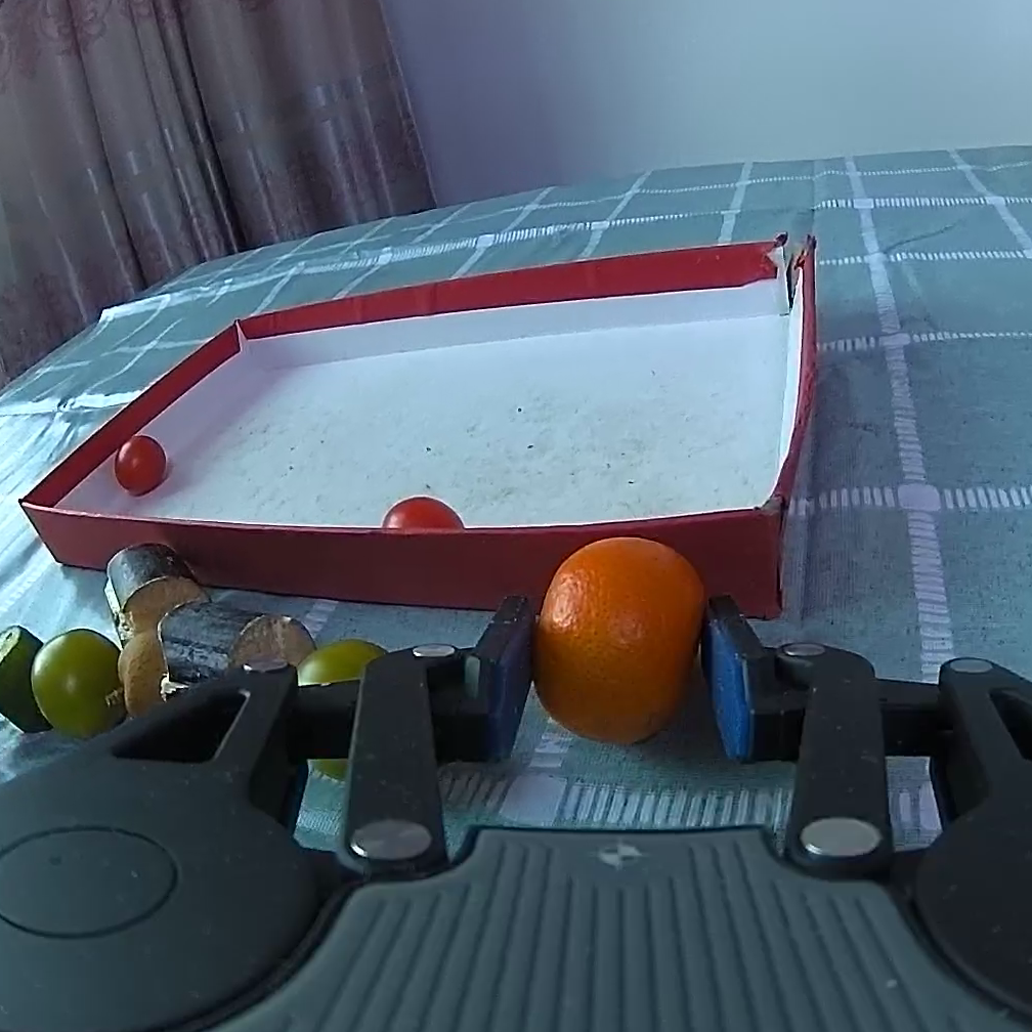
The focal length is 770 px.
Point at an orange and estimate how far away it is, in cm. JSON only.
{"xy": [616, 629], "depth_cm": 12.6}
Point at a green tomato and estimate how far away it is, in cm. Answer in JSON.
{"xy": [76, 671], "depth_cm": 18.0}
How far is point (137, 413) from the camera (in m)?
0.338
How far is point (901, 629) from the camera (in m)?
0.178
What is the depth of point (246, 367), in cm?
41.4
